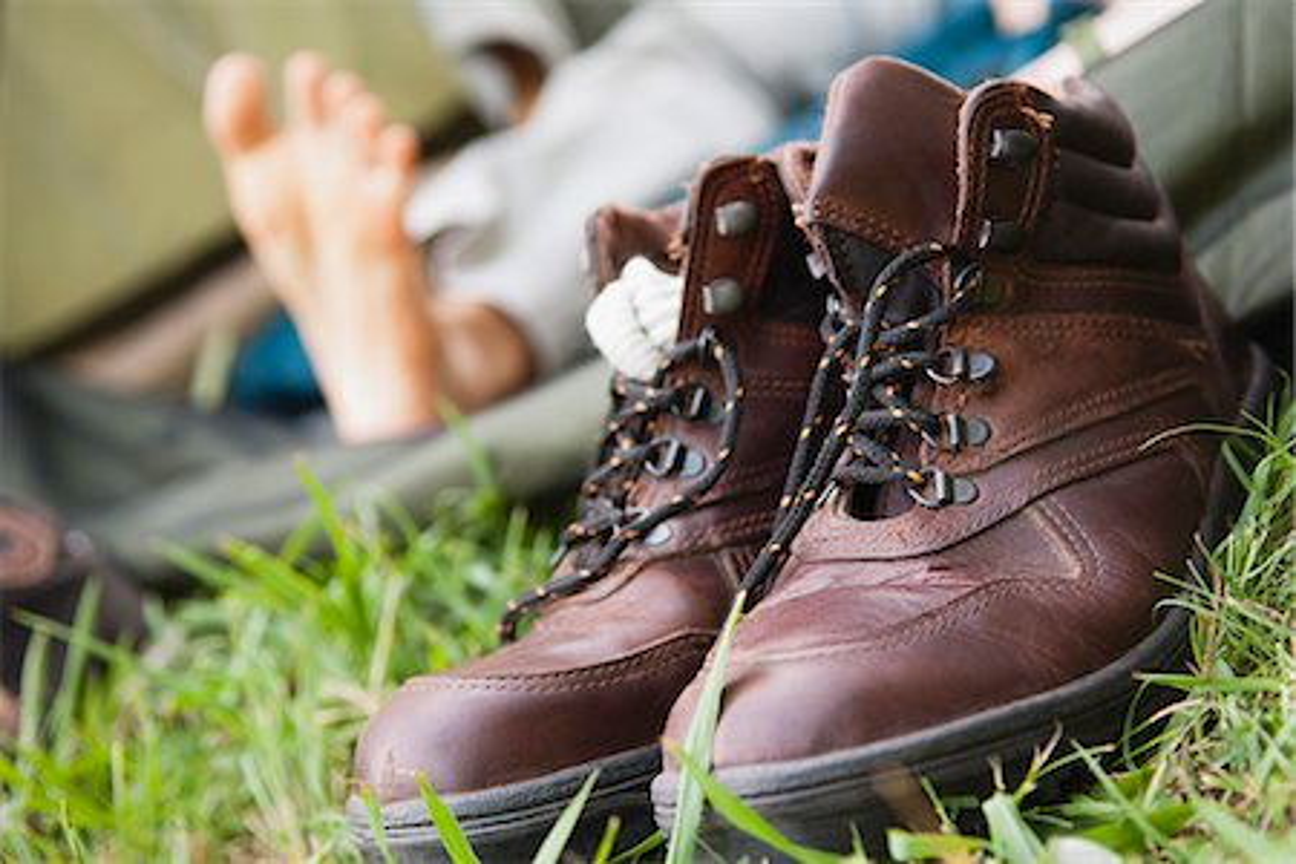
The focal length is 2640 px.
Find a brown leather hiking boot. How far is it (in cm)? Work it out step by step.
Pixel: (977, 453)
Edge pixels: (874, 833), (1075, 84)
Span in pixels = sqrt((1075 - 874)^2 + (833 - 84)^2) = 776 px
Physical span ≈ 19.0 cm
Depth = focal length * physical span / span in pixels = 2640 * 19.0 / 776 = 64.6 cm
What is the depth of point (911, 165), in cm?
64.5
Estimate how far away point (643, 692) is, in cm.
66.3
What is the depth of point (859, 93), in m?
0.646
